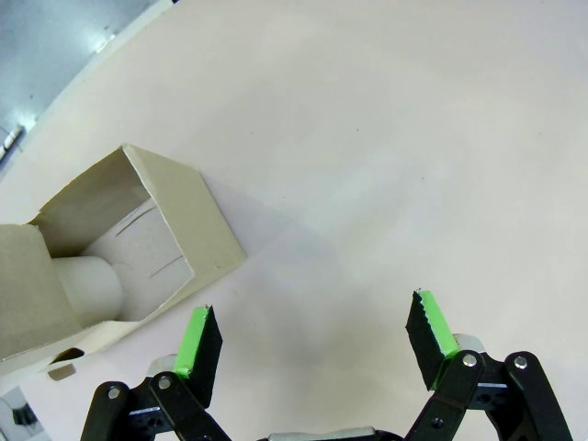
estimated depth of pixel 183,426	74mm
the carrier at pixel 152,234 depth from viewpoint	257mm
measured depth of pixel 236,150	250mm
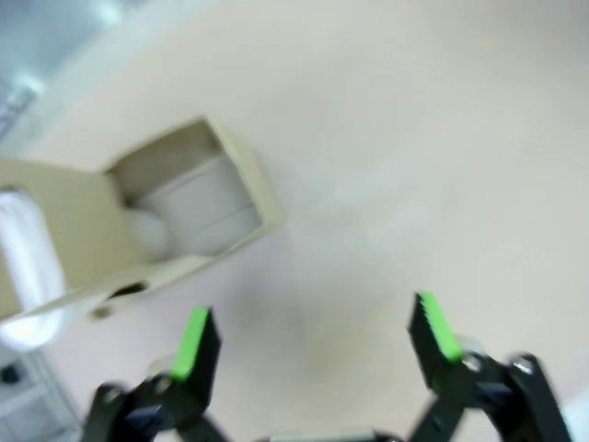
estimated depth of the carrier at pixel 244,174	216mm
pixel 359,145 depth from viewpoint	290mm
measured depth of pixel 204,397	109mm
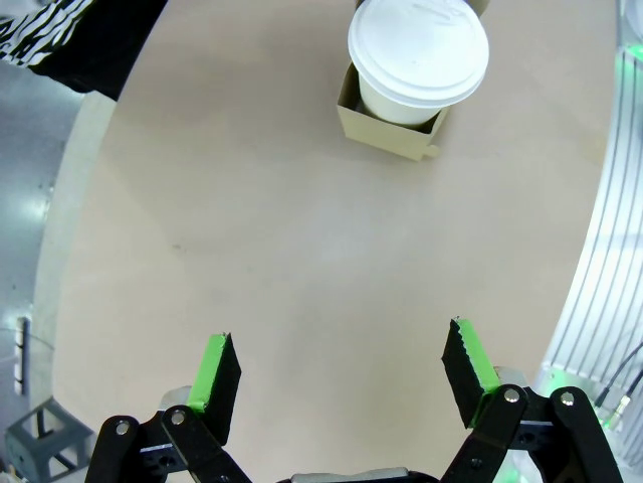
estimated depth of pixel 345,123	324mm
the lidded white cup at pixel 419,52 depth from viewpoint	192mm
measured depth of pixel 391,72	196mm
